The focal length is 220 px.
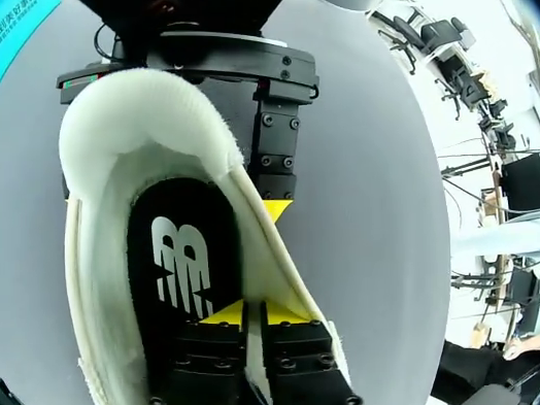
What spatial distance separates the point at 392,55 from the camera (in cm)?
30.4

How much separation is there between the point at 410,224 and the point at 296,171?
0.15 metres

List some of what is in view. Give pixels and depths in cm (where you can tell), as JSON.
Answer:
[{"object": "shoe", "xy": [135, 100]}, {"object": "black insole", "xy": [180, 264], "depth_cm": 9.8}]

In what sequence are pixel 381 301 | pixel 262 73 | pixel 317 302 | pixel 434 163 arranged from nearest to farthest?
pixel 262 73 → pixel 317 302 → pixel 381 301 → pixel 434 163

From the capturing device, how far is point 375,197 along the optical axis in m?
0.20

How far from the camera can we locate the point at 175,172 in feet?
0.32

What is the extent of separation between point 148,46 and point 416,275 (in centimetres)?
30.7

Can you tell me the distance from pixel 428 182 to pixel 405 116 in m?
0.10

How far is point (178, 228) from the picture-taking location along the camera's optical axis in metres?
0.10

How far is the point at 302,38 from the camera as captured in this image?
22.3 centimetres

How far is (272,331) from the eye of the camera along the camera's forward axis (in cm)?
7.7

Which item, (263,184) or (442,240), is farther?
(442,240)

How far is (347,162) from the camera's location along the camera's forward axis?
7.75 inches

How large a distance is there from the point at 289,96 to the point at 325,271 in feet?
0.44

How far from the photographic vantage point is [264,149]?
10.4 cm

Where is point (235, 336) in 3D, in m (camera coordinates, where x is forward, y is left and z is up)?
(0.072, 0.013, -0.052)

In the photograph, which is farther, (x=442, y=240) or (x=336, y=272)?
(x=442, y=240)

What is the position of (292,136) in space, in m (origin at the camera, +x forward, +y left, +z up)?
(0.107, -0.011, 0.033)
